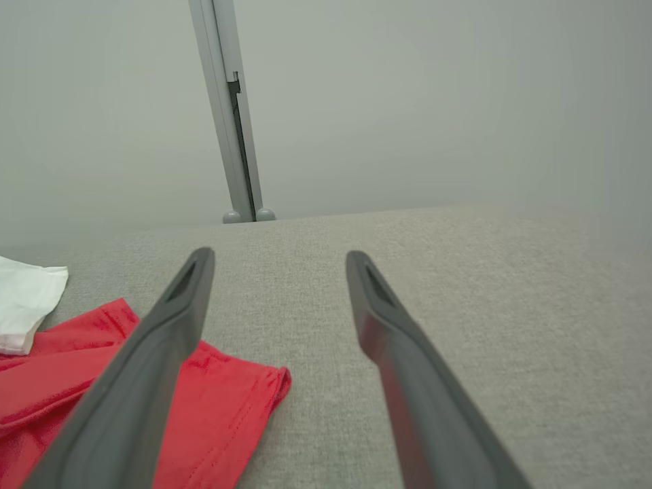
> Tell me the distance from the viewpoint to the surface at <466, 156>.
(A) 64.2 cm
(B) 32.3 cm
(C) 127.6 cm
(A) 64.2 cm
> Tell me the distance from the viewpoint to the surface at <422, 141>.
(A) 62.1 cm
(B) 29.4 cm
(A) 62.1 cm
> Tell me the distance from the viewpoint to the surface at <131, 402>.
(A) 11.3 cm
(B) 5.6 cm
(B) 5.6 cm
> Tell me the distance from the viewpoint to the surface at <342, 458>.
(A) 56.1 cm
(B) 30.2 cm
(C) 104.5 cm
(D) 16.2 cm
(D) 16.2 cm
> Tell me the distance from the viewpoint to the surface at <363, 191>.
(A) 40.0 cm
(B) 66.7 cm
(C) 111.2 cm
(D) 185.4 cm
(B) 66.7 cm
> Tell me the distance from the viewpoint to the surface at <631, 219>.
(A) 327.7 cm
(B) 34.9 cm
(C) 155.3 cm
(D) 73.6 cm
(D) 73.6 cm
